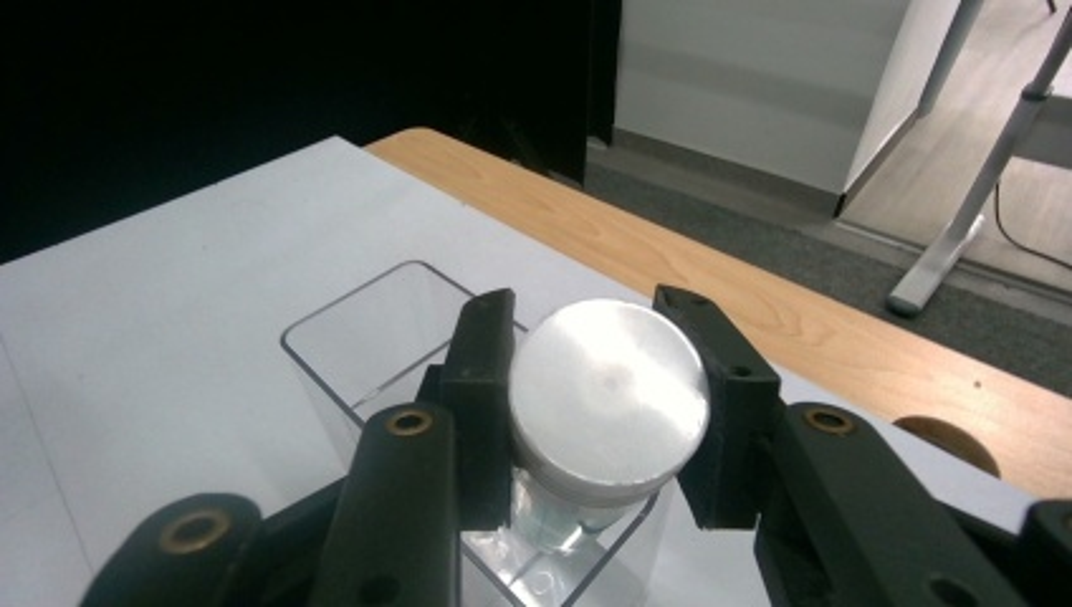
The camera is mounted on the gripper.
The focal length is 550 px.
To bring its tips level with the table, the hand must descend 149 mm.
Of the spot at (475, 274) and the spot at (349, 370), the spot at (349, 370) is higher.
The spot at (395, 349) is 63 mm above the table.
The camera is 228 mm above the table.
